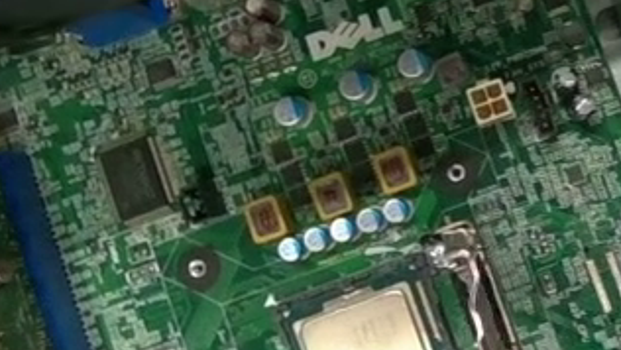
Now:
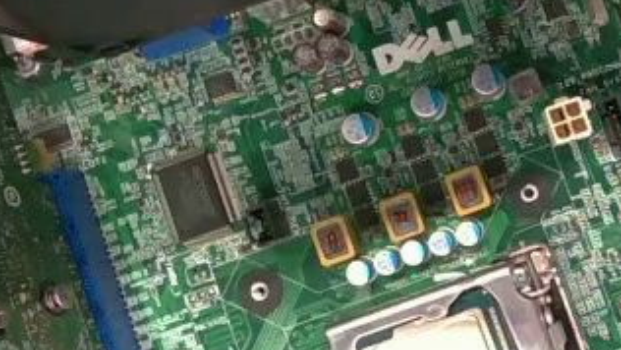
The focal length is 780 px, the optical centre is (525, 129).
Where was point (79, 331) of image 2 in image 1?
[19, 304]
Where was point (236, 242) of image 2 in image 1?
[176, 221]
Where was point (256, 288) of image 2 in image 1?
[194, 265]
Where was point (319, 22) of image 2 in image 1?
[251, 9]
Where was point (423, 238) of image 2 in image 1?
[351, 216]
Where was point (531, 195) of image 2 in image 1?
[458, 175]
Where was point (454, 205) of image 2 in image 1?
[382, 184]
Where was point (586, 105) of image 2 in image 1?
[508, 87]
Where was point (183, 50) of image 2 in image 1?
[126, 37]
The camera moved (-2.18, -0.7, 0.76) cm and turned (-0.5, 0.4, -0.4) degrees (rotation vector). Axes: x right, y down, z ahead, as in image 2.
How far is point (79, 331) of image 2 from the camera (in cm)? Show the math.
In image 1: (19, 304)
Lens distortion: too large to triangulate
Depth by eye ≈ 18.3 cm
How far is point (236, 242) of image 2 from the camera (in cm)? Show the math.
In image 1: (176, 221)
Lens distortion: small
Without the rotation = (176, 221) rotated by (0.5, -0.4, 0.4) degrees = (169, 212)
Shift in x = 169 - 236 = -67 px
Pixels from centre = 169 - 525 = -356 px
Depth = (focal length · move right - pixels from centre · move ahead) / shift = (780 · (-2.18) - (-356) · 0.76) / (-67) = (-1700.4 - (-270.56)) / (-67) = -1429.84 / (-67) = 21.3 cm
